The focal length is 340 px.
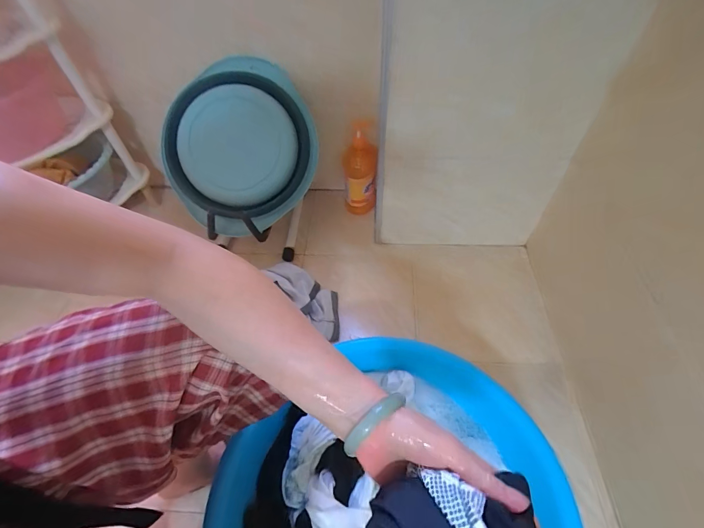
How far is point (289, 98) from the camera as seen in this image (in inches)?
31.35

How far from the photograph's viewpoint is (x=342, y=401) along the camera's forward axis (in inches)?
11.21

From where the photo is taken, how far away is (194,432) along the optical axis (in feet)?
1.23

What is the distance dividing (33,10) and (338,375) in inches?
37.87

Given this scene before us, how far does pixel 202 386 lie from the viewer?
33.4cm

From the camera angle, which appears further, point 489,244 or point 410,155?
point 489,244

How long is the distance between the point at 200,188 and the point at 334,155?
1.271ft

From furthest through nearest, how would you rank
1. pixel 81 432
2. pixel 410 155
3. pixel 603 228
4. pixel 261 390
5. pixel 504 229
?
pixel 504 229, pixel 603 228, pixel 410 155, pixel 261 390, pixel 81 432

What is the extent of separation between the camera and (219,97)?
2.630 ft

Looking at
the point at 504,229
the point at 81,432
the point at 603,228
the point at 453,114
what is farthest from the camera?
the point at 504,229

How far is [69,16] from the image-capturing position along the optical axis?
84.1 cm

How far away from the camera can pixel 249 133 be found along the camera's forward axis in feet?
2.65

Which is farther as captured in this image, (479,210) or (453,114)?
(479,210)

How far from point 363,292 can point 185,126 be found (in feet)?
1.89

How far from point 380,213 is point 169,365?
0.66 metres

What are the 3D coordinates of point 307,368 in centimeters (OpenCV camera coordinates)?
(-3.7, 8.7, 28.6)

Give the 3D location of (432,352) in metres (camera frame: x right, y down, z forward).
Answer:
(0.142, 0.155, 0.602)

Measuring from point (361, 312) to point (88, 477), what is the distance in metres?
0.60

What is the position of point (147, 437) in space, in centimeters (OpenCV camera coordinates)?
(-20.5, 17.3, 34.4)

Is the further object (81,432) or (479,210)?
(479,210)

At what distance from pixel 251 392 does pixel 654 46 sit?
0.81 metres

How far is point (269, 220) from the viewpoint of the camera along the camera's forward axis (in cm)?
84.4

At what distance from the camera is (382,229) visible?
37.06 inches
